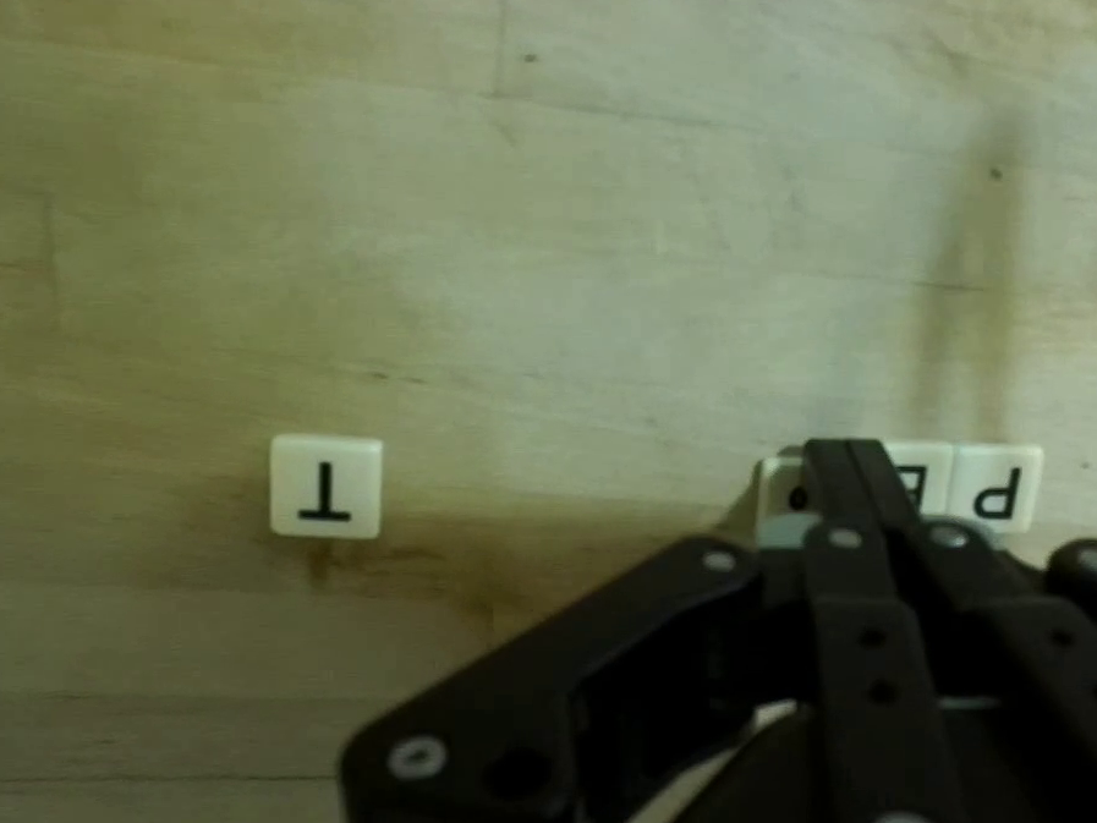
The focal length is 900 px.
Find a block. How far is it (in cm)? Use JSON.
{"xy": [324, 468], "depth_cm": 15.9}
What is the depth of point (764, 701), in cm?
12.7
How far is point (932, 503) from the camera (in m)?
0.180
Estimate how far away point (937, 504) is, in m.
0.180
